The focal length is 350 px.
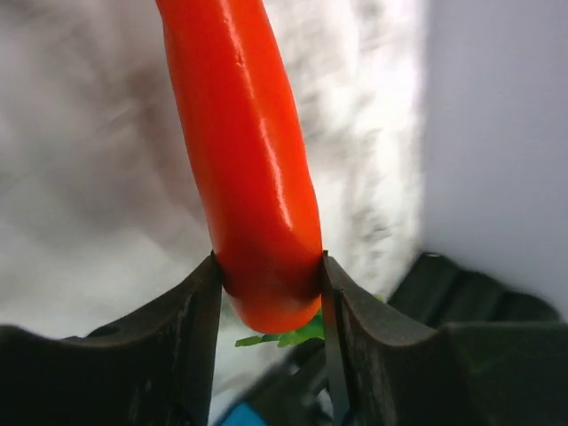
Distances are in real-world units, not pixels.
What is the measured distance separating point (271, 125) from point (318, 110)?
111 mm

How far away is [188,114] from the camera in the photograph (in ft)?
0.368

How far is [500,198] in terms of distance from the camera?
363 millimetres

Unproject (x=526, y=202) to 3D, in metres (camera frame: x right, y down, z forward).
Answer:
(0.242, -0.012, 0.347)

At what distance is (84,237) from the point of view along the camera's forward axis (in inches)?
5.43

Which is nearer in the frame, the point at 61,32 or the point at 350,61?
the point at 61,32

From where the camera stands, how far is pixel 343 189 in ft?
0.908

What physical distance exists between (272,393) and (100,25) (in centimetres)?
27.6

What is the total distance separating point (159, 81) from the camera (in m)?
0.137

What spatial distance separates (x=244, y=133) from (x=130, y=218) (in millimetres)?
72

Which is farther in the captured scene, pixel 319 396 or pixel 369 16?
pixel 319 396

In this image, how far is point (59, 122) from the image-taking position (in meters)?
0.117

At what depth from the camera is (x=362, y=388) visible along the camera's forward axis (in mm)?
71

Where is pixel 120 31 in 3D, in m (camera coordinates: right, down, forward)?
(-0.058, -0.064, 0.120)

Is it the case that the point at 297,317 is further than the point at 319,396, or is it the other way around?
the point at 319,396

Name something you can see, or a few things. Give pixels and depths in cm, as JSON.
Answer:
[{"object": "orange-red carrot", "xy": [248, 160], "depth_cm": 11.3}]

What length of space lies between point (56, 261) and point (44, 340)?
0.110 metres

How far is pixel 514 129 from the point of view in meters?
0.302
